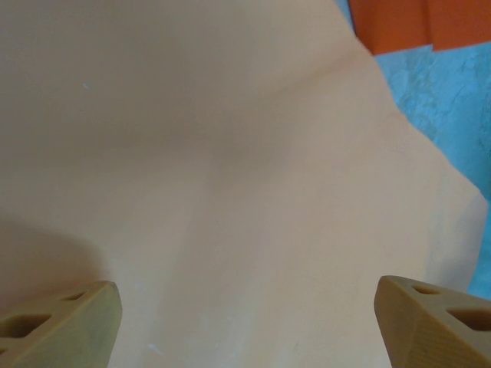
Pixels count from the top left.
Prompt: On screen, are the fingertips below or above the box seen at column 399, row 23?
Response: below

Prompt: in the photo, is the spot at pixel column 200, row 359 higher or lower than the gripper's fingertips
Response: lower

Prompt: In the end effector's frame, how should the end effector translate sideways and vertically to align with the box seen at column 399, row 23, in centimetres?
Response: right: 7.6 and up: 7.8

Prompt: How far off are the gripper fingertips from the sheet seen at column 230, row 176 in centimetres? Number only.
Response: 5.0

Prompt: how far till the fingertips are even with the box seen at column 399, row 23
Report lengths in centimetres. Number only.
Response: 9.8

